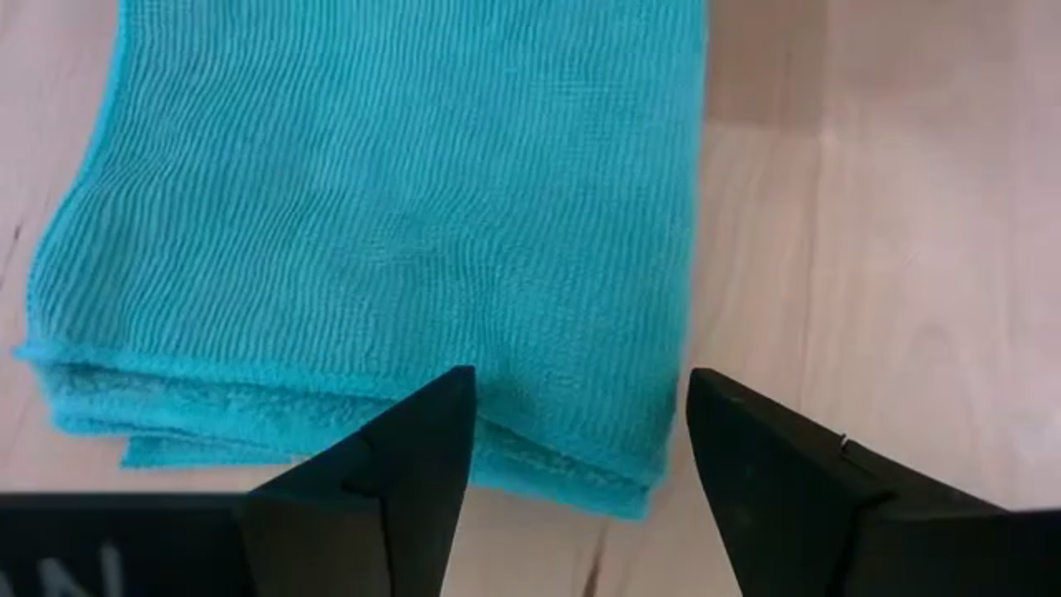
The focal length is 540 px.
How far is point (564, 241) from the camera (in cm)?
12.2
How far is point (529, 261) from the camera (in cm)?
12.2
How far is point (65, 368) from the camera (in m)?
0.12
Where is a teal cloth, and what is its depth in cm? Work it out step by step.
Pixel: (377, 206)
Endpoints: (67, 198), (689, 261)
Size in pixels = √((689 − 67)² + (261 − 198)²) = 625 px
Physical size ≈ 14.9 cm
Distance from the camera = focal length × physical size / size in pixels = 540 × 14.9 / 625 = 12.9 cm
